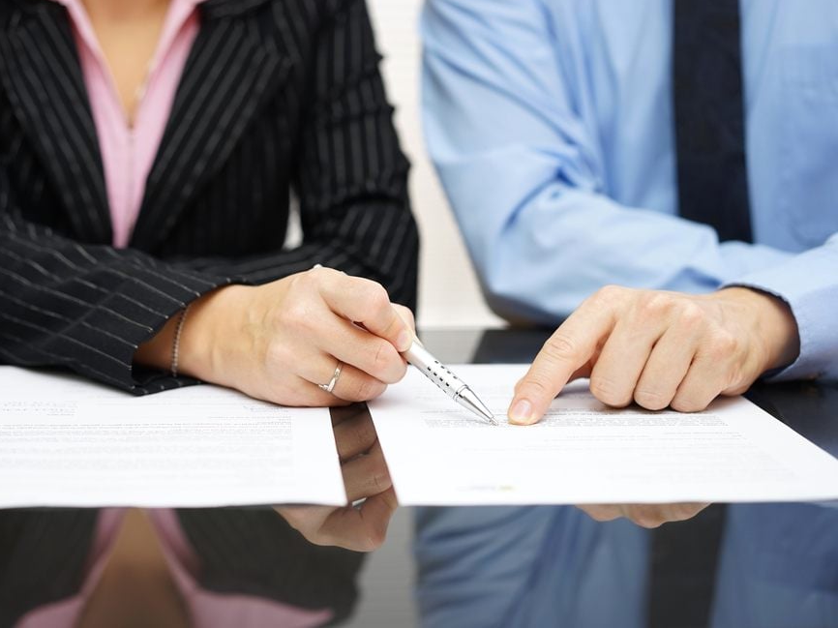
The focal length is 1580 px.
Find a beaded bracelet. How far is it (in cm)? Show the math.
Position in the image: (176, 344)
Opposite edges: (173, 377), (184, 308)
Span in pixels = √((184 − 173)² + (377 − 308)²) = 70 px
Physical span ≈ 3.5 cm
Distance = focal length × physical span / span in pixels = 1580 × 3.5 / 70 = 79.0 cm
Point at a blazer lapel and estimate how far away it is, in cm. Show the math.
Position in the image: (56, 112)
Opposite edges: (23, 12), (99, 242)
Span in pixels = √((99 − 23)² + (242 − 12)²) = 242 px
Physical span ≈ 14.8 cm
Distance = focal length × physical span / span in pixels = 1580 × 14.8 / 242 = 96.6 cm
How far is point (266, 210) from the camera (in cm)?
106.8
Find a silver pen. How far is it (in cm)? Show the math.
Position in the image: (447, 381)
Opposite edges: (409, 347), (497, 425)
Span in pixels = √((497 − 409)² + (425 − 347)²) = 118 px
Physical span ≈ 5.3 cm
Distance = focal length × physical span / span in pixels = 1580 × 5.3 / 118 = 71.0 cm
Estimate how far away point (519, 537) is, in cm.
58.5
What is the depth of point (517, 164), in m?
0.968
